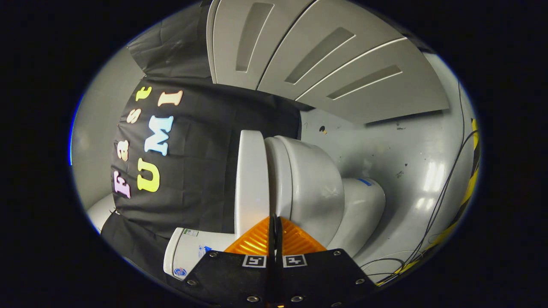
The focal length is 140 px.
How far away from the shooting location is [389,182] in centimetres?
36.9

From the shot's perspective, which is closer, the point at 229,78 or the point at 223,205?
the point at 229,78

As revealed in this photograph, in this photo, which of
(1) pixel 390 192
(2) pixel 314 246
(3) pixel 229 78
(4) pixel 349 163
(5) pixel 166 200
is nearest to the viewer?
(2) pixel 314 246

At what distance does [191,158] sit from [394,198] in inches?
49.85

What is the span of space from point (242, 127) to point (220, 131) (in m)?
0.176

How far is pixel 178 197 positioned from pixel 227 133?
2.506ft

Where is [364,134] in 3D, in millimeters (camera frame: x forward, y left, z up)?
(502, -359, 121)

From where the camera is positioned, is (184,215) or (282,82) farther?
(184,215)

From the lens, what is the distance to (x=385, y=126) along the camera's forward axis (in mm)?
399

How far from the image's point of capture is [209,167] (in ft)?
3.231

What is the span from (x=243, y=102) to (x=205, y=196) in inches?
37.16

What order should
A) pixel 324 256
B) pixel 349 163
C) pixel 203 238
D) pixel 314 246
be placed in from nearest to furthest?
1. pixel 324 256
2. pixel 314 246
3. pixel 203 238
4. pixel 349 163

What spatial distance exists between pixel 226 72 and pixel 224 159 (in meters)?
0.865

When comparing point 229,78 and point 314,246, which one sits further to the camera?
point 229,78

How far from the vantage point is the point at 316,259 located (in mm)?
60

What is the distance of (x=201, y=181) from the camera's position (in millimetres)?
970

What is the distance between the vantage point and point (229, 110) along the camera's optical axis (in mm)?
1041

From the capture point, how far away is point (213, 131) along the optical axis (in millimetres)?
1005

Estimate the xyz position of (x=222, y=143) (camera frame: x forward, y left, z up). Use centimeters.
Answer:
(101.3, 43.8, 14.7)

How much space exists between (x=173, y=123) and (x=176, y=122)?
0.114ft

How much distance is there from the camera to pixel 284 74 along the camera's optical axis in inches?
9.11

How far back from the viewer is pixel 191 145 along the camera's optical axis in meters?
0.966

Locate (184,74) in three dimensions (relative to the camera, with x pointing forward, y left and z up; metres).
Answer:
(0.774, 0.820, 0.844)
